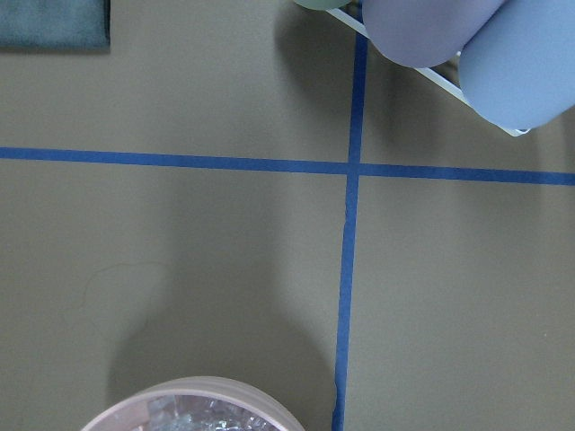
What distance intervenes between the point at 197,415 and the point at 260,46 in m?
0.31

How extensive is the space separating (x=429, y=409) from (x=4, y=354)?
37.9 cm

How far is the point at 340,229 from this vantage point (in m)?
0.35

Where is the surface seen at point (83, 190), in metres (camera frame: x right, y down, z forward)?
(-0.181, -0.021, 0.367)

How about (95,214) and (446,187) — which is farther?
(95,214)

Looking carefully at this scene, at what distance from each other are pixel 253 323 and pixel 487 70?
0.26 meters

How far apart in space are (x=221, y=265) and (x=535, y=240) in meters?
0.26

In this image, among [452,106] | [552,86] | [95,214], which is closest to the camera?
[552,86]

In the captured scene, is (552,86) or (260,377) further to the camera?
(260,377)

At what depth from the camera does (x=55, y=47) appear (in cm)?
36.1

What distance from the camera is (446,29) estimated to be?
0.802 ft

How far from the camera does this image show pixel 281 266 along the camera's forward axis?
1.164ft

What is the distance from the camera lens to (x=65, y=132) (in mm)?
366

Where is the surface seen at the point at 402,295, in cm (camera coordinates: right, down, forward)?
(9.6, 6.8, 34.7)

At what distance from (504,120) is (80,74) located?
34.1 centimetres

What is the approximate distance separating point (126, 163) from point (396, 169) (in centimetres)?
23.2

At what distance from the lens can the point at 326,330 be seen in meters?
0.35

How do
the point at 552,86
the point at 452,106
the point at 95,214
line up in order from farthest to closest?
the point at 95,214 → the point at 452,106 → the point at 552,86

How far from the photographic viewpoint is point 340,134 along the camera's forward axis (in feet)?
1.14

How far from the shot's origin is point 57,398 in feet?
1.23

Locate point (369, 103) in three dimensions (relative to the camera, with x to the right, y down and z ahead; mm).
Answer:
(67, -92, 345)

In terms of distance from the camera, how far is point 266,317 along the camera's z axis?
0.36 m
